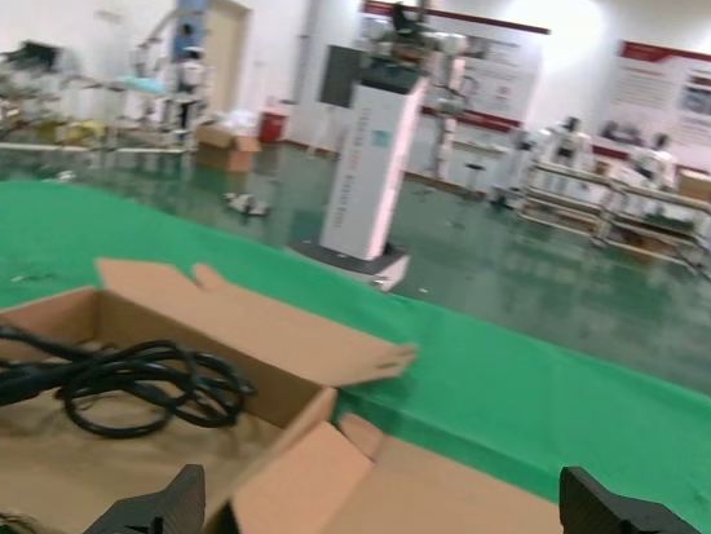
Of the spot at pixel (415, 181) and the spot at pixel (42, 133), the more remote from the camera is the spot at pixel (415, 181).
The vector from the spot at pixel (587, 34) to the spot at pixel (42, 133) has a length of 579 cm.
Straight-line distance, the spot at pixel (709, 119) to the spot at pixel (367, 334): 658 cm.
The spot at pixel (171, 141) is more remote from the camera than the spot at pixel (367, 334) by 484 cm.
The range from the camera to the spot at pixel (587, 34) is 583 cm.
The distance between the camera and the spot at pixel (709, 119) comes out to 563 cm.
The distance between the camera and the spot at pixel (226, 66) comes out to 623 cm.
